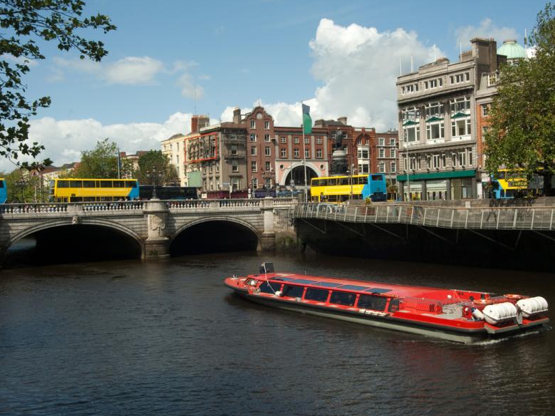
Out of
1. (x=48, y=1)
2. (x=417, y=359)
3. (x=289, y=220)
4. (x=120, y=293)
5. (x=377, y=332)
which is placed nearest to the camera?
(x=48, y=1)

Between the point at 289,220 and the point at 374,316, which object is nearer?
the point at 374,316

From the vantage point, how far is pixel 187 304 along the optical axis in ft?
128

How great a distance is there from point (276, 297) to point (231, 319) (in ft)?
11.6

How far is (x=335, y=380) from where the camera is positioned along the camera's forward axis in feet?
79.9

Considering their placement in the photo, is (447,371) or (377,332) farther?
(377,332)

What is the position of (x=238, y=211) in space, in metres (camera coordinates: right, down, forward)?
(-4.28, 0.40, 68.42)

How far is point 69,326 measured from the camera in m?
34.1

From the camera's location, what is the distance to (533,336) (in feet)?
94.7

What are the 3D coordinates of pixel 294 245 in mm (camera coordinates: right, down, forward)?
(1903, 4211, 68568)

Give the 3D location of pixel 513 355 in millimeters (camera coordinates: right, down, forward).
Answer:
(10090, 6300, 26452)

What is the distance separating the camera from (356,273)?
162 feet

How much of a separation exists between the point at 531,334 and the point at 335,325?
9.67 m

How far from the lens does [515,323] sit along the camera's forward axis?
2829 centimetres

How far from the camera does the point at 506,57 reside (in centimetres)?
7667

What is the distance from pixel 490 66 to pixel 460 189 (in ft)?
47.5

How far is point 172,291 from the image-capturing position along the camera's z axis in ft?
144

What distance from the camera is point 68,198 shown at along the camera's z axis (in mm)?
70564

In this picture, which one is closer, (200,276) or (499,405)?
(499,405)

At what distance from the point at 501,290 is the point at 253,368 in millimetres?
19950

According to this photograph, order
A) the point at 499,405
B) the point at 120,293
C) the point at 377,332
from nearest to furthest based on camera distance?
the point at 499,405 < the point at 377,332 < the point at 120,293

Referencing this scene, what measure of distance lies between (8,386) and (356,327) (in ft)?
55.1

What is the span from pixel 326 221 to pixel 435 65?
26.9 m
